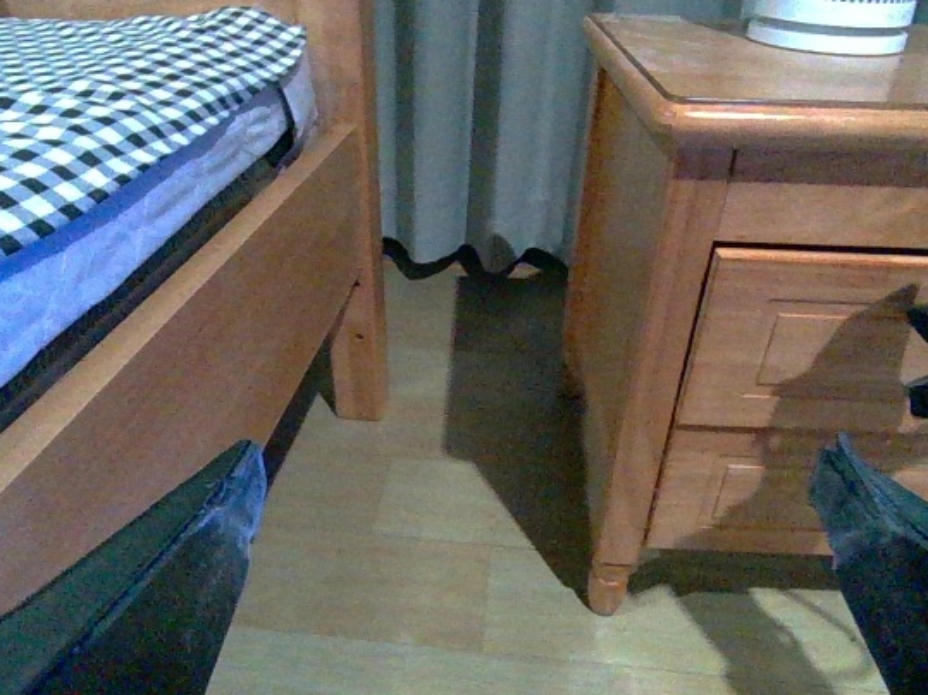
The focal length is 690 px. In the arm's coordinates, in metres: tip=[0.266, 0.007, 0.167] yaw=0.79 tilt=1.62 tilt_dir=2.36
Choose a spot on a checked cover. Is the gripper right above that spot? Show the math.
Checked cover: at (47, 114)
Going straight down, the gripper lands: below the picture
Offset right in the picture ≈ -0.222 m
Offset up in the picture ≈ 0.273 m
Picture right, in the arm's axes = (cos(yaw), sin(yaw)) = (cos(0.79), sin(0.79)) = (0.704, 0.710)
Picture up, in the arm's axes = (-sin(yaw), cos(yaw)) = (-0.710, 0.704)
Move = offset right × picture right + offset up × picture up = -0.222 × (0.704, 0.710) + 0.273 × (-0.710, 0.704) = (-0.350, 0.035) m
New position = tip + move = (0.266, 0.007) + (-0.350, 0.035) = (-0.084, 0.042) m
Length of the move = √((-0.350)² + 0.035²) = 0.352 m
Lined up (within 0.02 m)? 0.352 ≥ 0.02, so no
